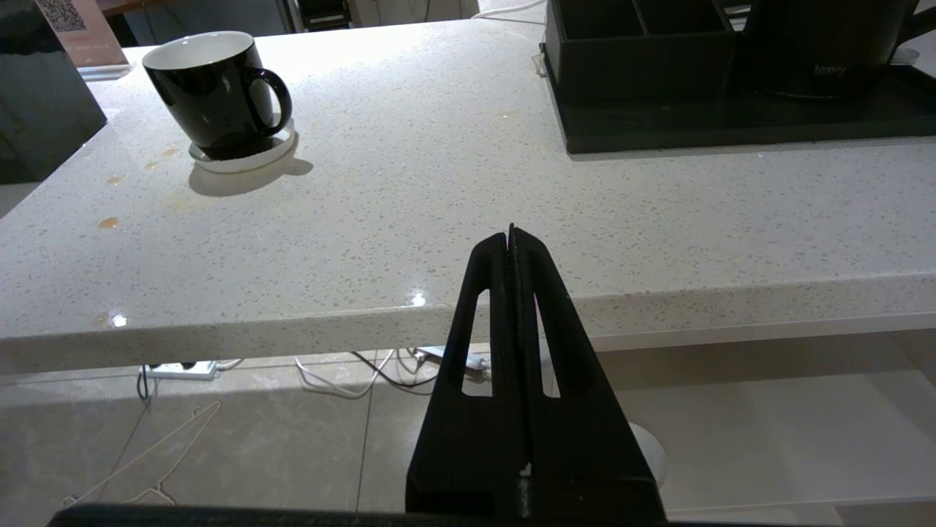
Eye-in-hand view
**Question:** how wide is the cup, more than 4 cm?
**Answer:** Yes

